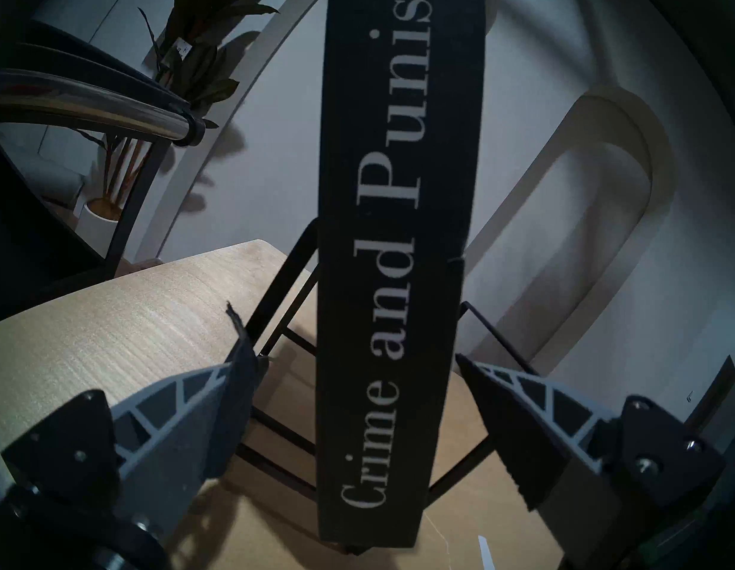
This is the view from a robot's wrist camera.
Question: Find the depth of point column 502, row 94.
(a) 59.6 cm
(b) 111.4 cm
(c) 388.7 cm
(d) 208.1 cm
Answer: (b) 111.4 cm

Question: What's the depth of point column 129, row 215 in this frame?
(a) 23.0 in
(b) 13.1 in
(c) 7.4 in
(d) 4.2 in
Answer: (b) 13.1 in

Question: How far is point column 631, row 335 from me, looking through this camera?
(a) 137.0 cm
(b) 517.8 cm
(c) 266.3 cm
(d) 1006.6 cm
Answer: (a) 137.0 cm

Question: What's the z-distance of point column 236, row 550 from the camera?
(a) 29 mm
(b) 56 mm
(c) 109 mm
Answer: (c) 109 mm

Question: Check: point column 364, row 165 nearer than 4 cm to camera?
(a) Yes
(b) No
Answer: (b) No

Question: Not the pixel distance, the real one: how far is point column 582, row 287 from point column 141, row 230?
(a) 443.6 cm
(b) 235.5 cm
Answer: (b) 235.5 cm

